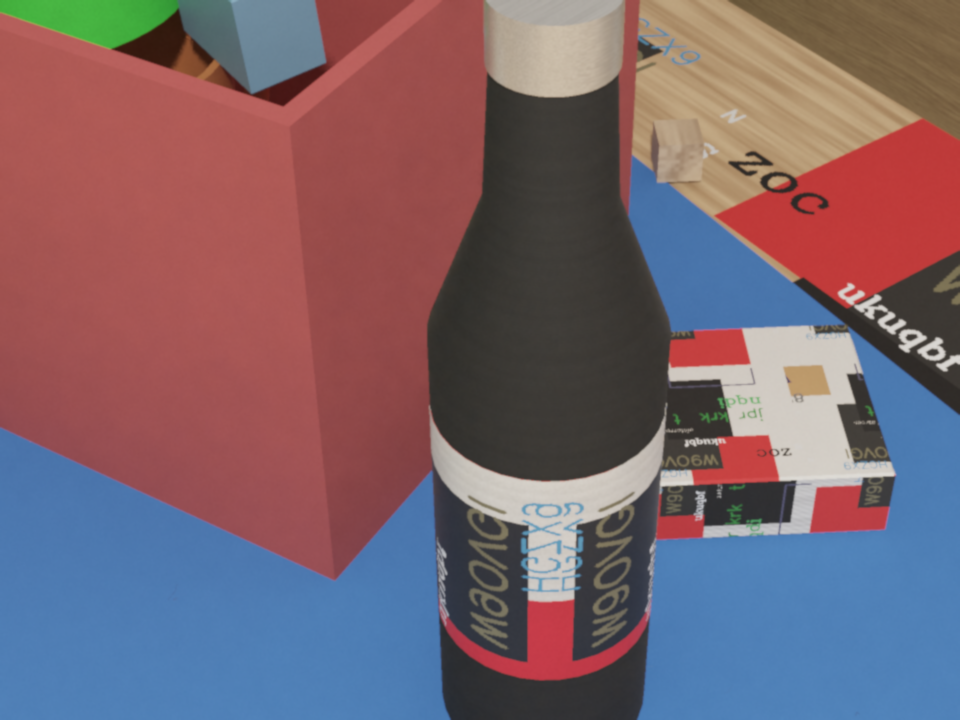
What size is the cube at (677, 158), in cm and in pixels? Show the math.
Physical size ≈ 2.5 cm
Endpoints: (677, 119), (677, 181)
Size in the image = 181 − 119 = 62 px
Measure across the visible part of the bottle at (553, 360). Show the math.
Physical size ≈ 5.8 cm
Endpoints: (428, 360), (669, 360)
Size in the image = 669 − 428 = 241 px
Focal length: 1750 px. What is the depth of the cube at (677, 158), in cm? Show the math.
Distance = focal length × physical size / size in the image = 1750 × 2.5 / 62 = 70.6 cm
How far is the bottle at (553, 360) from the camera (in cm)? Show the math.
Distance = focal length × physical size / size in the image = 1750 × 5.8 / 241 = 42.1 cm
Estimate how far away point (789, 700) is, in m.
0.515
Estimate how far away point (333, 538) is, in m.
0.542
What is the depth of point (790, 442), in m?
0.560
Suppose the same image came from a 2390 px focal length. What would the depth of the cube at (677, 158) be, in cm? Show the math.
Distance = focal length × physical size / size in the image = 2390 × 2.5 / 62 = 96.4 cm
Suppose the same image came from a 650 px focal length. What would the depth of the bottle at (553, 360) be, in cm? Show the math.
Distance = focal length × physical size / size in the image = 650 × 5.8 / 241 = 15.6 cm
